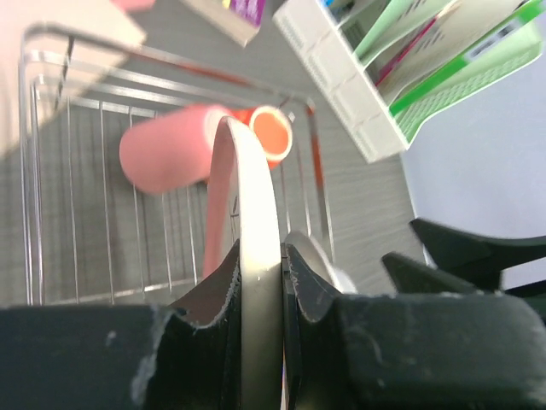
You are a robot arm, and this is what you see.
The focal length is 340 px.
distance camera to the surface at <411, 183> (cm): 75.4
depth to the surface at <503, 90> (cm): 64.2
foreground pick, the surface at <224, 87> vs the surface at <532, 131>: surface at <224, 87>
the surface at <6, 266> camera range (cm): 29.8
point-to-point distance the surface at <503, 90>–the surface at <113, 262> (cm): 73.6
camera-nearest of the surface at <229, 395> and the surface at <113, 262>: surface at <229, 395>
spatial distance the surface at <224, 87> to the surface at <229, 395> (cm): 47.0
